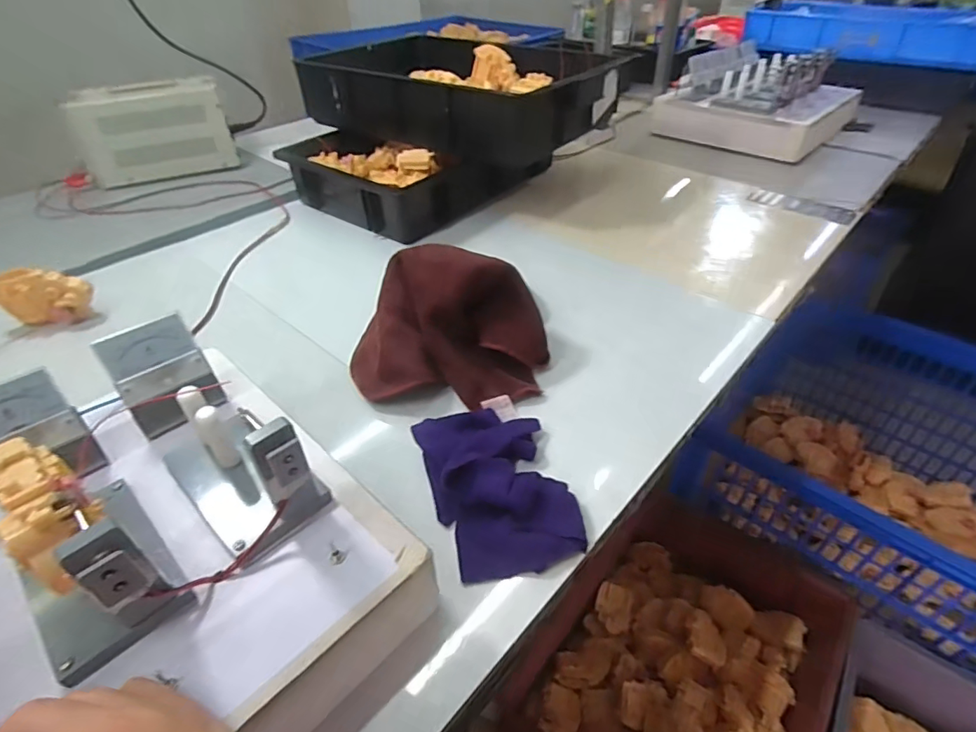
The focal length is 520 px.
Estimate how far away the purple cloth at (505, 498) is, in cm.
43.4
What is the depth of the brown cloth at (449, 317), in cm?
53.0
